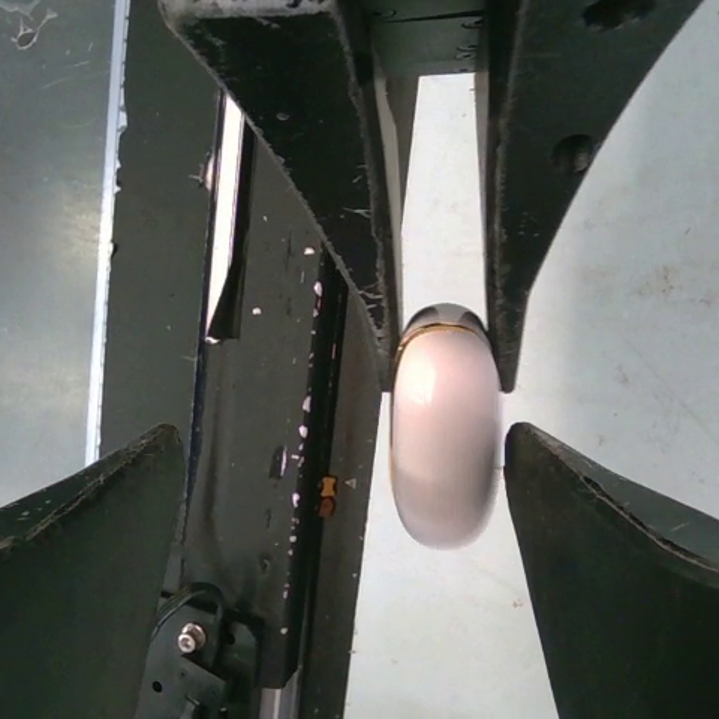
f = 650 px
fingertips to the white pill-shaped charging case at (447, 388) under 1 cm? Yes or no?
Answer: no
